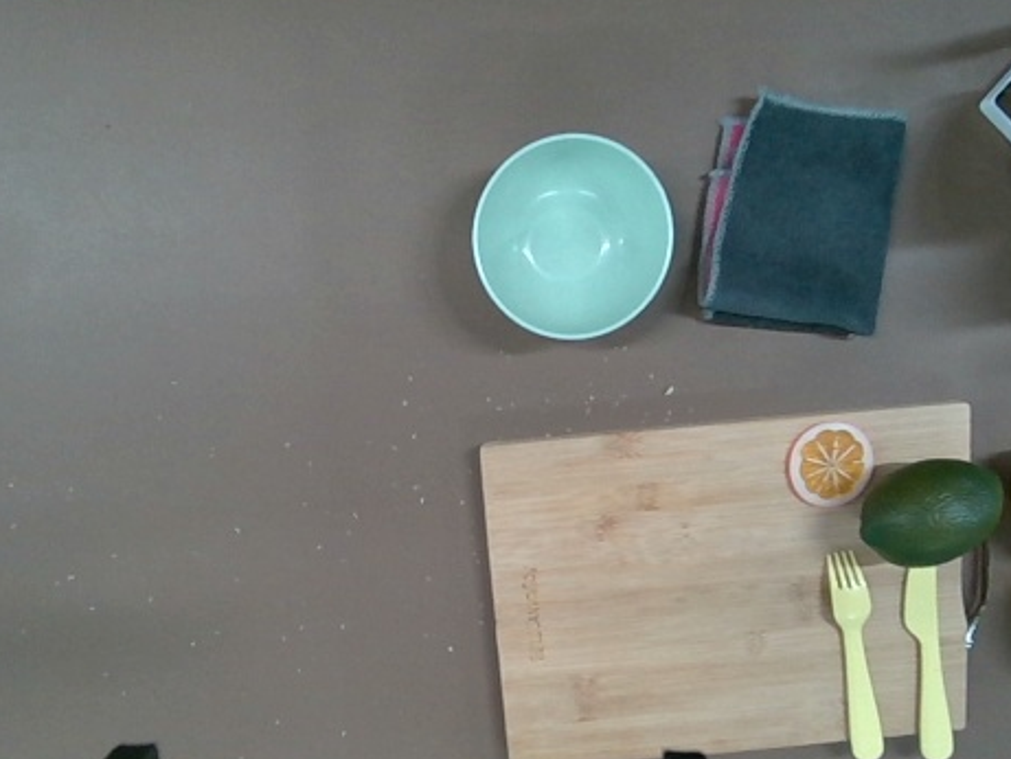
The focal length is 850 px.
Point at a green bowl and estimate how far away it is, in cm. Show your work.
Location: (573, 222)
Opposite edges: (572, 134), (572, 338)
Size in the image = 338 - 134 = 204 px
Physical size ≈ 12.1 cm
Distance from the camera = focal length × physical size / size in the image = 850 × 12.1 / 204 = 50.4 cm
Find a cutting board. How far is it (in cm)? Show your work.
Location: (661, 599)
Opposite edges: (723, 424), (752, 749)
Size in the image = √((752 - 723)² + (749 - 424)²) = 326 px
Physical size ≈ 23.6 cm
Distance from the camera = focal length × physical size / size in the image = 850 × 23.6 / 326 = 61.5 cm
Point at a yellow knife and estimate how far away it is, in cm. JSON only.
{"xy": [919, 588], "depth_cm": 57.8}
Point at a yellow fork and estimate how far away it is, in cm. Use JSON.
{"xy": [852, 606], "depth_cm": 57.4}
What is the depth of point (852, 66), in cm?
53.7
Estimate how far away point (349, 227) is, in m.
0.56
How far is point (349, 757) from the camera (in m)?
0.62
